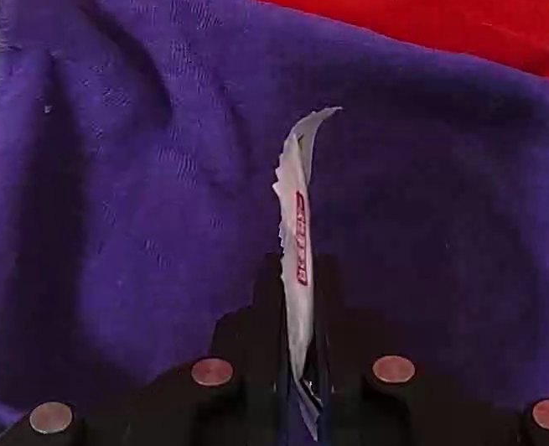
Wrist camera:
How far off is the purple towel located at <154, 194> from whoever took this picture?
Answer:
167 millimetres
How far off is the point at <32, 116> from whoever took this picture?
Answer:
133 millimetres
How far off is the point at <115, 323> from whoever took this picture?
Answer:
152 millimetres
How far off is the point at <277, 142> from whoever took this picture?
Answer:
183 millimetres
